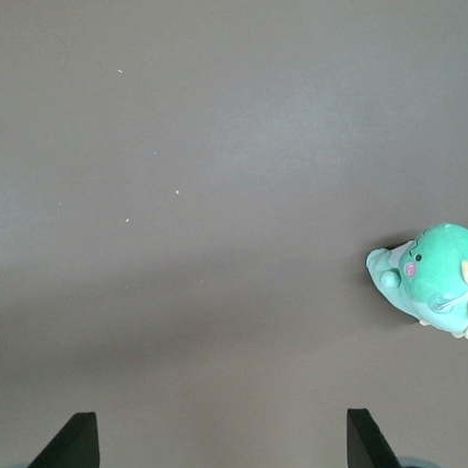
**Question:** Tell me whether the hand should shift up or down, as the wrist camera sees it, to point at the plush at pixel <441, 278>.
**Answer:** Up, as the camera sees it.

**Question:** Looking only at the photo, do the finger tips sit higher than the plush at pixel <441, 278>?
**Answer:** No.

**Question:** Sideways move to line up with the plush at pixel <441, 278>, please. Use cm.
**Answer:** Estimate: 22 cm to the right.

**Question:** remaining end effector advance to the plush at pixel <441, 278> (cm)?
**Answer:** About 29 cm, forward only.

